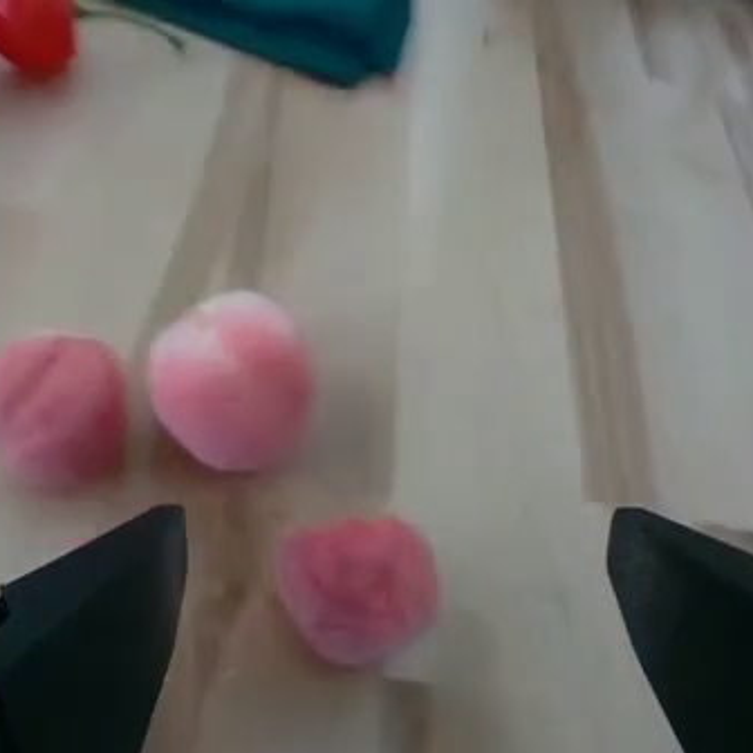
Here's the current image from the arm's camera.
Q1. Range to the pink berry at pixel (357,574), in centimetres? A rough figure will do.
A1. 12

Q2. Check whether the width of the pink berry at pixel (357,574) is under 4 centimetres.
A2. yes

